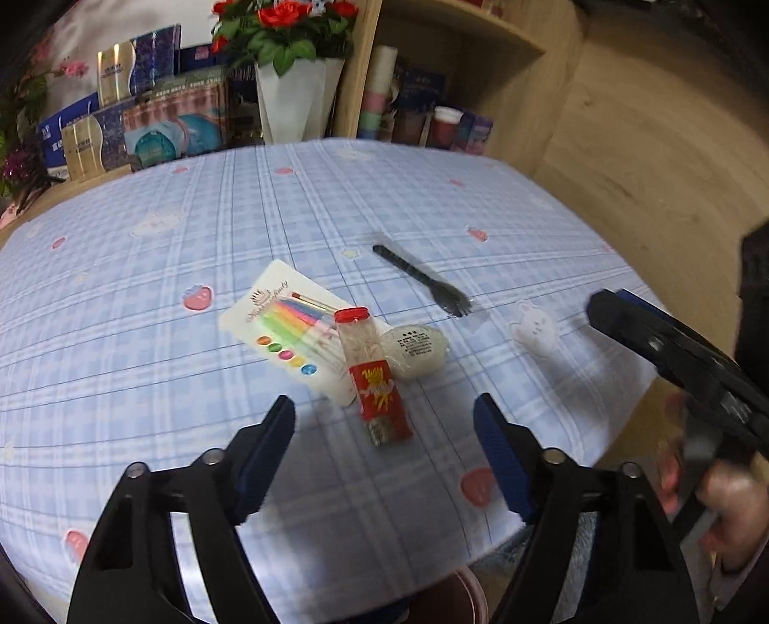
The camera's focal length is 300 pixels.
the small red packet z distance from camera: 15.3 cm
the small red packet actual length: 4.6 cm
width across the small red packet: 2.2 cm
